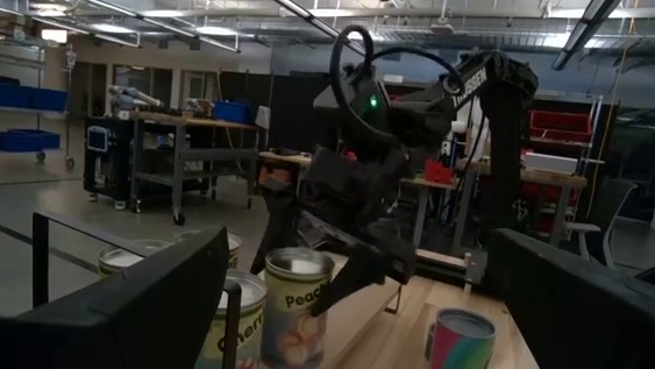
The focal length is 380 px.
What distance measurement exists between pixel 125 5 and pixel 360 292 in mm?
5603

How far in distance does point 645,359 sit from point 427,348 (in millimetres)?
469

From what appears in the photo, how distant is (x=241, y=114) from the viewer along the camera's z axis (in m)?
4.057

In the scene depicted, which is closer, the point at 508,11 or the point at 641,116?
the point at 508,11

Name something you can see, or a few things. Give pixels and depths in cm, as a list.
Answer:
- peach-labelled can (297, 307): 34.2 cm

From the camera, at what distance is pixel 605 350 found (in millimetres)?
69

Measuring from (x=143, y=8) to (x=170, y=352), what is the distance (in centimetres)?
576.6

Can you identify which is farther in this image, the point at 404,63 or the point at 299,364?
the point at 404,63

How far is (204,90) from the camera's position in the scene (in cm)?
500.1

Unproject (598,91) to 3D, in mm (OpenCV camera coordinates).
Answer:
(3146, -1080, 4269)

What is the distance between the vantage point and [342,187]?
347 mm

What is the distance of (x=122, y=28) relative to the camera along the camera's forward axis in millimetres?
4912

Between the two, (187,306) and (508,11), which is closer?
(187,306)

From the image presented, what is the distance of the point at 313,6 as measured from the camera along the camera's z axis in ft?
14.403

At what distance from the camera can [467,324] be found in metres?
0.419

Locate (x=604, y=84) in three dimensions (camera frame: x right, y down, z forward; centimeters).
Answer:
(319.9, -115.6, 424.7)

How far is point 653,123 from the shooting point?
416.1cm

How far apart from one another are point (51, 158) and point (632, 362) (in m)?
6.054
